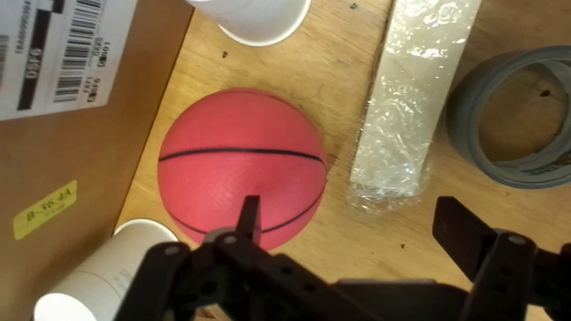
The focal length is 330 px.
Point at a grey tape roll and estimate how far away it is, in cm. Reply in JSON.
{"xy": [464, 116], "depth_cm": 22.1}
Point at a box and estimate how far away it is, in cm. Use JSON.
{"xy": [66, 152], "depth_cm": 21.5}
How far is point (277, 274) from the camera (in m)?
0.090
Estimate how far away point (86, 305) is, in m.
0.252
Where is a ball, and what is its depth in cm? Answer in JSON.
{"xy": [241, 172], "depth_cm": 18.6}
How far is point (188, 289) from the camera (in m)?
0.109
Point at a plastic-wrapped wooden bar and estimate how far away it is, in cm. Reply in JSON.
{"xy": [401, 111], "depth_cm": 25.8}
